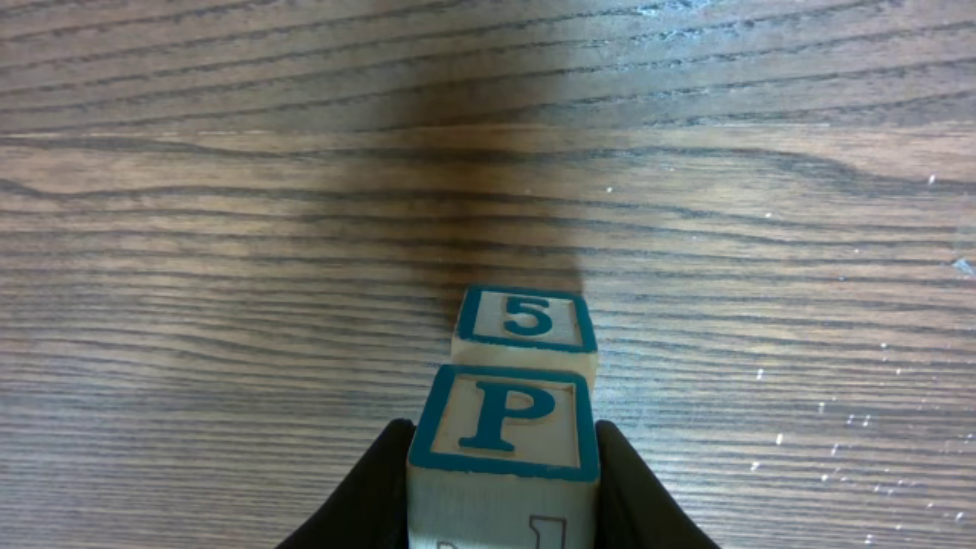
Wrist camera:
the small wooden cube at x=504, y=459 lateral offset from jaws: 0.3 cm right.
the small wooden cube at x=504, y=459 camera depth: 7.6 cm.
